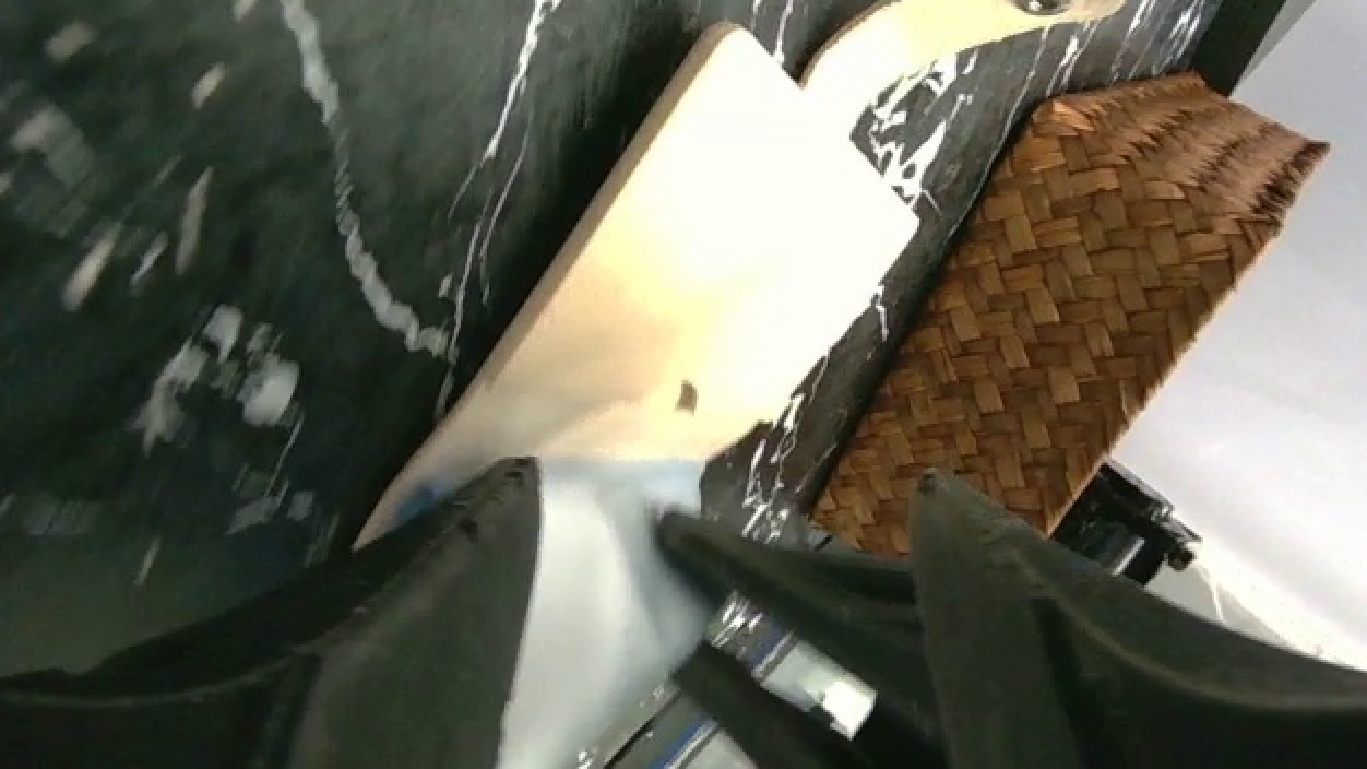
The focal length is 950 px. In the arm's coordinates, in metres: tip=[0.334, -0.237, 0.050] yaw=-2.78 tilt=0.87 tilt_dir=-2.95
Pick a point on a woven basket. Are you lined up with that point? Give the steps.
Woven basket: pixel (1147, 182)
Going straight down, the gripper lands at: (598, 385)
Error right in the image ≈ 0.178 m
Error up in the image ≈ -0.069 m (as if seen from straight overhead; perspective puts the point's pixel above the landing spot)
Image right, in the arm's axes = (cos(yaw), sin(yaw)) = (cos(-2.78), sin(-2.78)) = (-0.935, -0.354)
Image up, in the arm's axes = (-sin(yaw), cos(yaw)) = (0.354, -0.935)
Move = error right × image right + error up × image up = 0.178 × (-0.935, -0.354) + (-0.069) × (0.354, -0.935) = (-0.191, 0.002) m
Target = tip + move = (0.334, -0.237) + (-0.191, 0.002) = (0.143, -0.235) m
Distance to move = √((-0.191)² + 0.002²) = 0.191 m
Lined up (within 0.02 m)? 0.191 ≥ 0.02, so no
